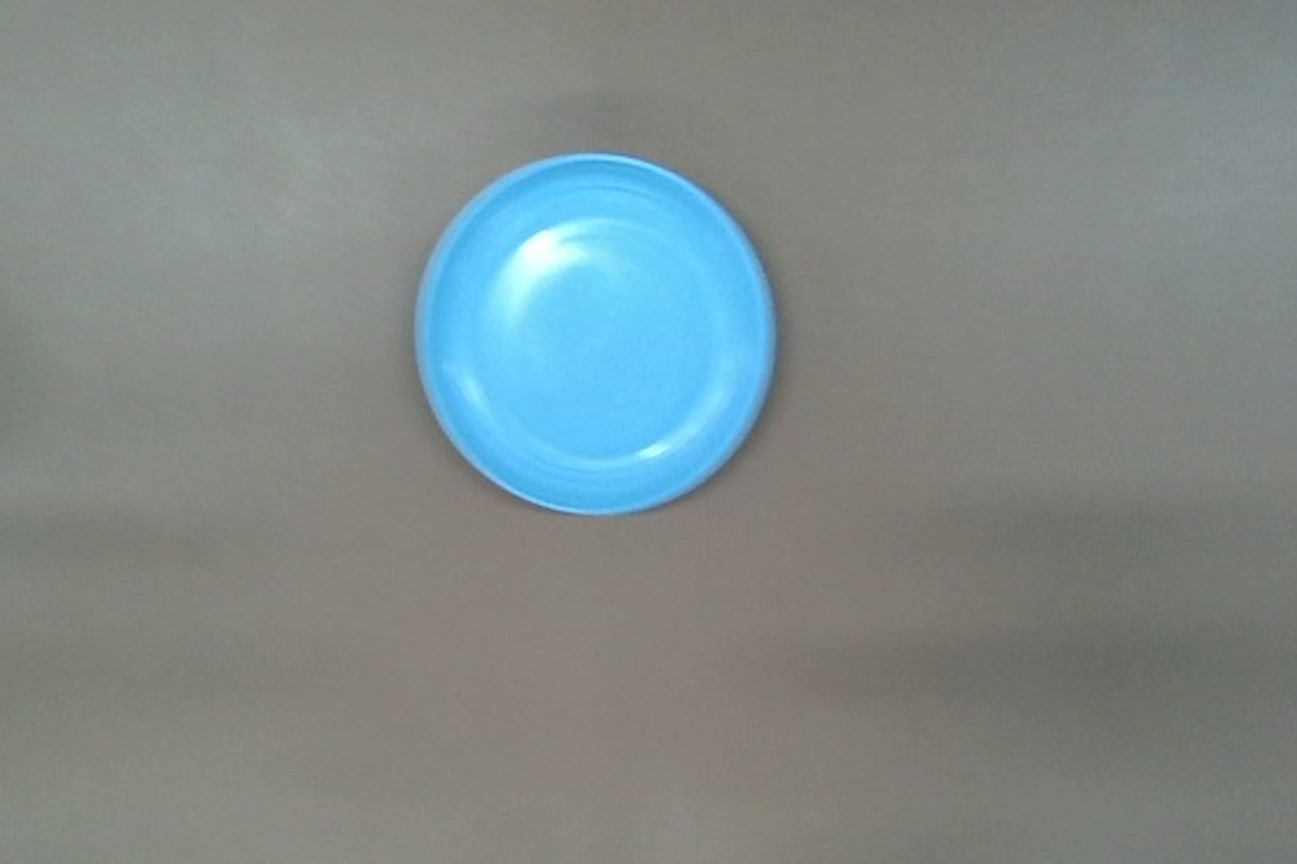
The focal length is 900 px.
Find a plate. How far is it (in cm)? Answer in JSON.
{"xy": [594, 308], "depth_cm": 52.2}
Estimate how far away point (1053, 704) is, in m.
0.574
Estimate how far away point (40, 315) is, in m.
0.557
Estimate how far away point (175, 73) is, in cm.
51.1
